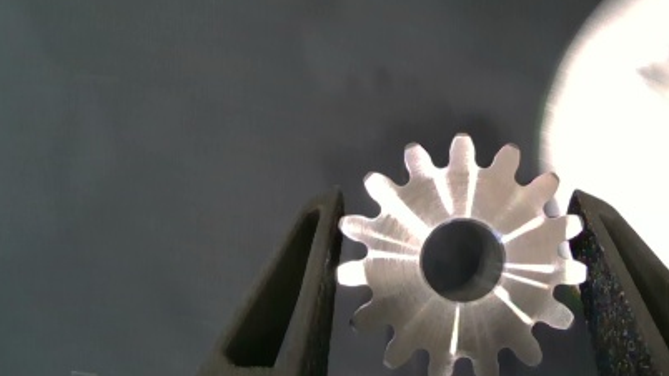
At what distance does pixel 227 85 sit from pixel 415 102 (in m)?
0.060

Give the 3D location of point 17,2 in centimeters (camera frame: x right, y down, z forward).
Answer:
(-9.7, -5.7, 18.5)

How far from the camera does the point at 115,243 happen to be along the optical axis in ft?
0.614

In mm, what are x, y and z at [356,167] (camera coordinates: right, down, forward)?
(8, -7, 178)

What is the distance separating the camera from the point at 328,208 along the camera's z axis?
110 millimetres

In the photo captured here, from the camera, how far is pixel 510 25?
6.71 inches

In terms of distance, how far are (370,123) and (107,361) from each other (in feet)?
0.392

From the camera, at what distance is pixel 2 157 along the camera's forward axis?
189 millimetres

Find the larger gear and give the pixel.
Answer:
(458,258)

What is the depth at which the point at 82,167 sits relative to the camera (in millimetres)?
187

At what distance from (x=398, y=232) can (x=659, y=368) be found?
0.168 feet

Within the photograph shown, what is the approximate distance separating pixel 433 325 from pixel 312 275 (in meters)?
0.027

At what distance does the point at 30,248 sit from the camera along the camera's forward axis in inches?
7.49

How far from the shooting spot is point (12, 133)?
18.8cm

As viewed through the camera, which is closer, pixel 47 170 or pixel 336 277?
pixel 336 277

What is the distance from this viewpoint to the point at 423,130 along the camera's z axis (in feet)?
0.575

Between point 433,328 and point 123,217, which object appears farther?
point 123,217
